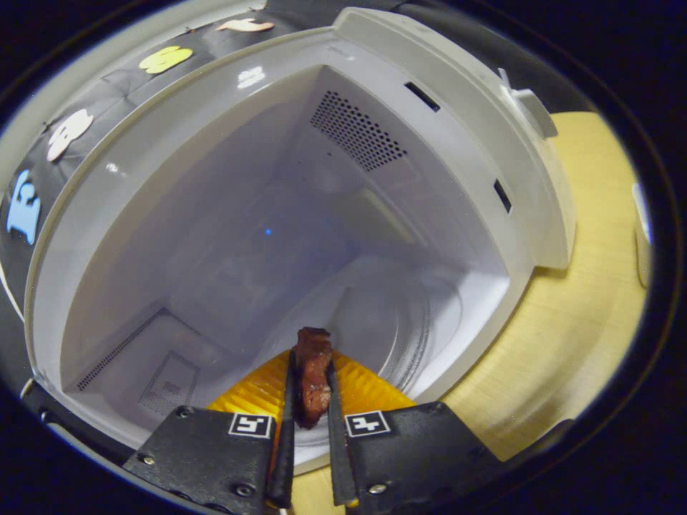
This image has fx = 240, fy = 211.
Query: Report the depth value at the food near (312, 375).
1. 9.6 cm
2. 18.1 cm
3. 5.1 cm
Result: 1
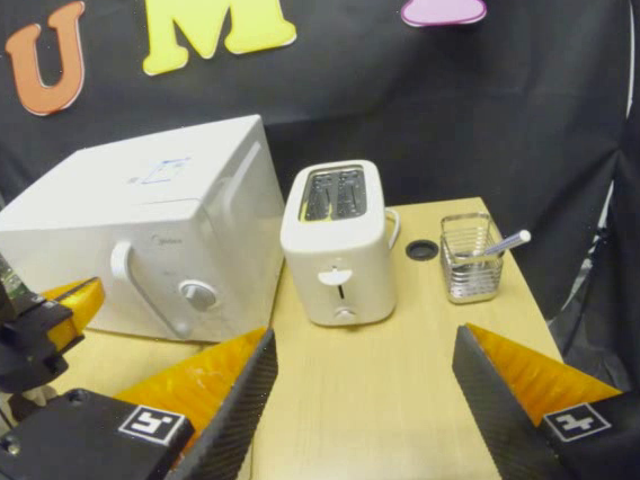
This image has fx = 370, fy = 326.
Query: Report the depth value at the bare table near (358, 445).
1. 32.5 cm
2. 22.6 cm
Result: 1
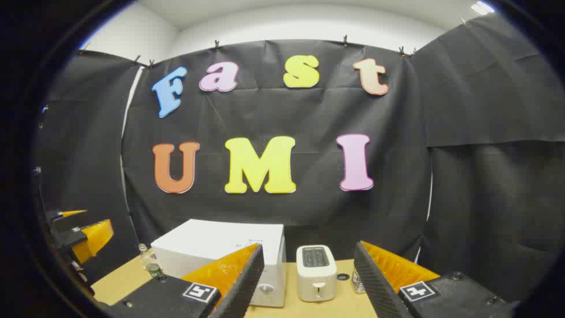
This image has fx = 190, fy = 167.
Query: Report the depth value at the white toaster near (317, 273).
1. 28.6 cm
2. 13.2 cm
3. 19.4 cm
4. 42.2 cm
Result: 4
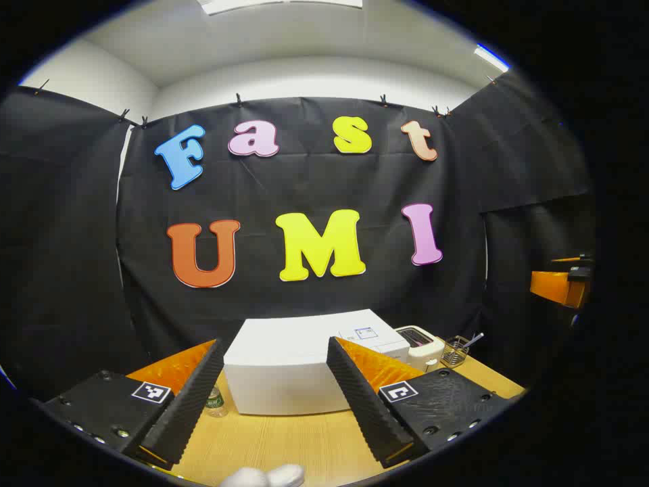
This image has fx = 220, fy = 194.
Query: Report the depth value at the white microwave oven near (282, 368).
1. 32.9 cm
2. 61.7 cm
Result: 1
